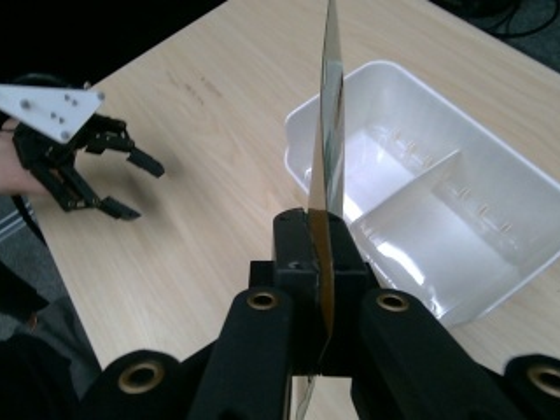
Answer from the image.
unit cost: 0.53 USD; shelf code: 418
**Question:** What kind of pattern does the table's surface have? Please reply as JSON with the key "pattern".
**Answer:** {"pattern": "wood grain"}

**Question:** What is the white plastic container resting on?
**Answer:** The table

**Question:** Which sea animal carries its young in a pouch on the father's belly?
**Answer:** The seahorse

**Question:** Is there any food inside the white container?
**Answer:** No, the white container is empty.

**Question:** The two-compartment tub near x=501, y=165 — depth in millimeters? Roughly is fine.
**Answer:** approx. 327 mm

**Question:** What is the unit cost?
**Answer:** The unit cost is 0.53 USD.

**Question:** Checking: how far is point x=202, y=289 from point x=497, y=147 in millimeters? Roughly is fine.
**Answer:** approx. 307 mm

